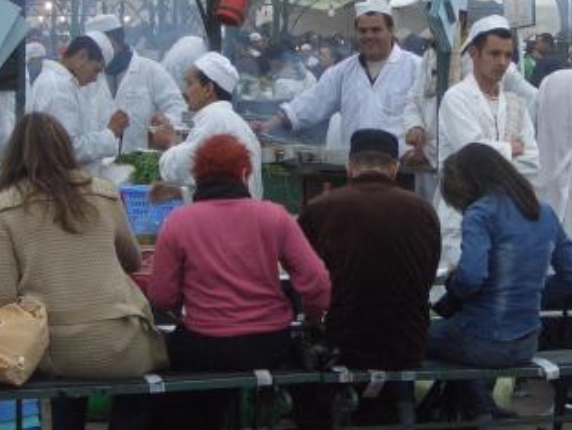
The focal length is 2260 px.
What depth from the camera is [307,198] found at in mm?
11799

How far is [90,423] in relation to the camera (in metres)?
10.3

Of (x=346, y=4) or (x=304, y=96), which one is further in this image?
(x=346, y=4)

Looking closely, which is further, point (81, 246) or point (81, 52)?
point (81, 52)

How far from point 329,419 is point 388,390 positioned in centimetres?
31

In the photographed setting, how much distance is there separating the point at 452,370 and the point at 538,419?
44cm

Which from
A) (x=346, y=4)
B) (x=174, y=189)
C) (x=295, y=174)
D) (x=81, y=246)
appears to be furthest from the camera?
(x=346, y=4)

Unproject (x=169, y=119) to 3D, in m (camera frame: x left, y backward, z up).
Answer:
(0.62, -11.99, 0.50)

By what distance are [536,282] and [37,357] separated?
2011mm

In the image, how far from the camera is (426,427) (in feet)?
27.6

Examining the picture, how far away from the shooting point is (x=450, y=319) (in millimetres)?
8651

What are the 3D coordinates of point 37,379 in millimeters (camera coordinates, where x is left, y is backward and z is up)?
(856, -7858, -567)

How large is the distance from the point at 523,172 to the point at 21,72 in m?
2.37

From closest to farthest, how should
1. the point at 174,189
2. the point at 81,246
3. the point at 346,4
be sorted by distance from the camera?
the point at 81,246 → the point at 174,189 → the point at 346,4

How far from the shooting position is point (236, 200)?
8130 millimetres

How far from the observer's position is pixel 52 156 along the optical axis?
7.92 metres

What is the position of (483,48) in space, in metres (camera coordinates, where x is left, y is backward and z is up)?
(-0.90, -10.32, 0.76)

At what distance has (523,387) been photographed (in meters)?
11.5

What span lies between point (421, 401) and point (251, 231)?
1.37 metres

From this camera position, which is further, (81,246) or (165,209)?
(165,209)

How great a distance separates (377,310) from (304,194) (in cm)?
354

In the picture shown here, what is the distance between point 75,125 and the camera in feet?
37.5

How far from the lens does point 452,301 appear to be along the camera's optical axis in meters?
8.61
